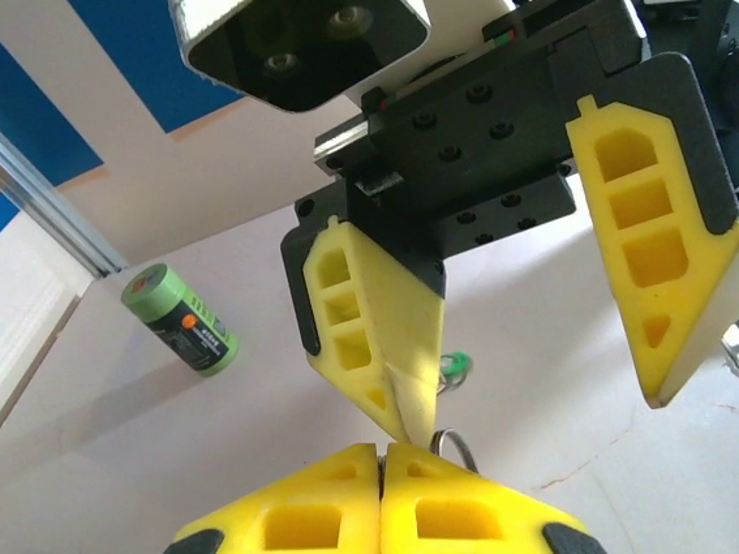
Tell me the distance from the camera to the green-headed key at <452, 363>.
A) 208 mm
B) 664 mm
C) 372 mm
Answer:
C
Tell me the distance from the camera to pixel <342, 280>.
A) 150 mm
B) 102 mm
C) 48 mm
D) 70 mm
Answer:
A
Tell me the distance from the camera to pixel <224, 505>.
A) 373 mm
B) 94 mm
C) 187 mm
D) 745 mm
Answer:
A
Tell me the distance from the camera to pixel <442, 510>.
A) 71 mm
B) 162 mm
C) 244 mm
D) 107 mm
Answer:
A
Tell me the distance from the camera to pixel <674, 46>.
A) 298 mm
B) 144 mm
Answer:
A
Tell me the distance from the camera to pixel <548, 387>.
A) 538 mm
B) 330 mm
Answer:
B
I need to know which is nearer the camera, pixel <563, 61> or pixel <64, 467>.
A) pixel <64, 467>
B) pixel <563, 61>
Answer:
B
